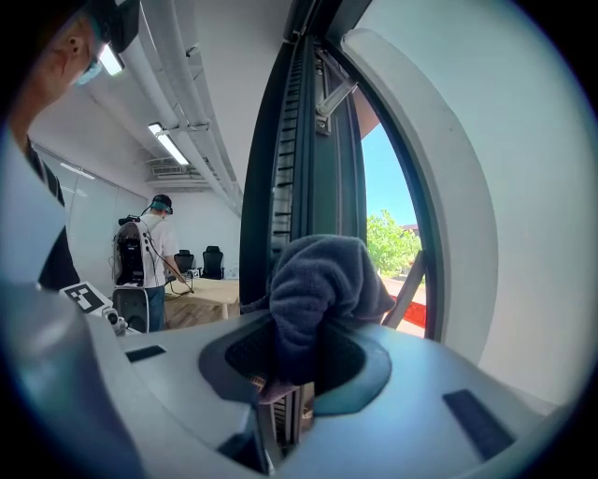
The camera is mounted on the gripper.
- Compute the depth of point x=286, y=349 in camera coordinates. Give it in centimeters.
- Around 8.5 centimeters.
- Where along the depth axis is the table at x=201, y=295, counting from the camera, in centimeters?
- Around 116.5 centimeters.
- Camera distance of the dark grey cloth at x=322, y=282, in centimeters?
- Around 8.9 centimeters.
- Which one is less deep in the scene, point x=183, y=206 or point x=342, y=312?
- Point x=342, y=312.
- Work out how far point x=215, y=223 is from the camera's viewpoint. Give it in centimeters.
- Around 335.4 centimeters.
- How much distance lies between the dark grey cloth at x=322, y=282 and the table at x=201, y=295, point to point, in centimeters?
- Around 155.0 centimeters.
